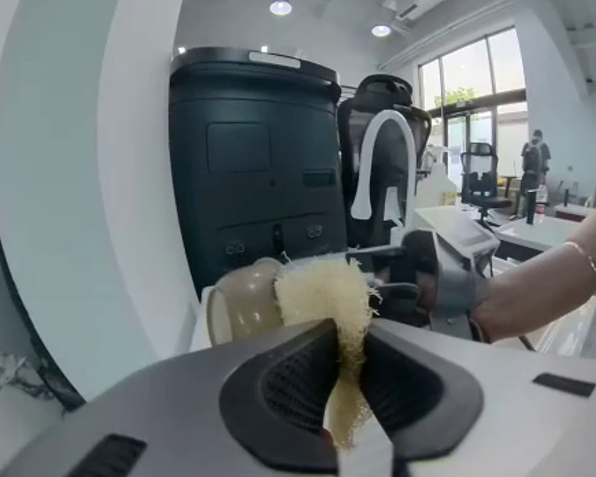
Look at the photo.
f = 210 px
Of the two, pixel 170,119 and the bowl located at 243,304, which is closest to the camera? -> The bowl located at 243,304
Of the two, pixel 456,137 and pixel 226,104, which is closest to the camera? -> Pixel 226,104
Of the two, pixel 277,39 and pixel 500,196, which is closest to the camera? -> Pixel 500,196
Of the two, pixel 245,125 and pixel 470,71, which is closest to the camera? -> Pixel 245,125
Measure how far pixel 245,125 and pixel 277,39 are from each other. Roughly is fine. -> 5.80 m
